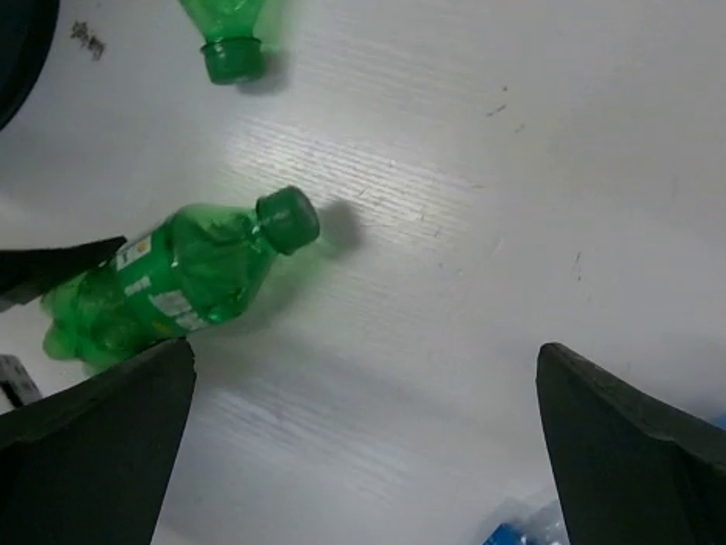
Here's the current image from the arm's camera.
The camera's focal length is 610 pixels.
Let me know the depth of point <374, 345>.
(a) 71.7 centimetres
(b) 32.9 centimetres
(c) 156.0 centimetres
b
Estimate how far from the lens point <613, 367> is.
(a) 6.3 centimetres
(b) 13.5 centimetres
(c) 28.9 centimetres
c
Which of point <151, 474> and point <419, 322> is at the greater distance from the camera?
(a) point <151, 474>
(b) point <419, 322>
b
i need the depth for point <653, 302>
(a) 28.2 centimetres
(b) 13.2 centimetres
a
